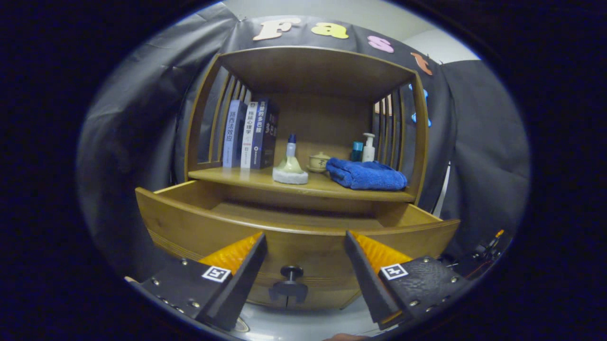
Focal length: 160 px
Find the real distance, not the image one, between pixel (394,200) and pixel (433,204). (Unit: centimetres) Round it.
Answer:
Close to 80 centimetres.
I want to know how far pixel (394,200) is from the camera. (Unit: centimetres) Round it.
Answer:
The depth is 30 centimetres.
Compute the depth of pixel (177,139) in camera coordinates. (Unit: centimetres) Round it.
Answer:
It's about 49 centimetres away.
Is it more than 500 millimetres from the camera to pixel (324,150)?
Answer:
yep
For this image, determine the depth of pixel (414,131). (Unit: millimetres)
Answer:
The camera is 672 millimetres from pixel (414,131).
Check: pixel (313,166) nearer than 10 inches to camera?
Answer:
nope
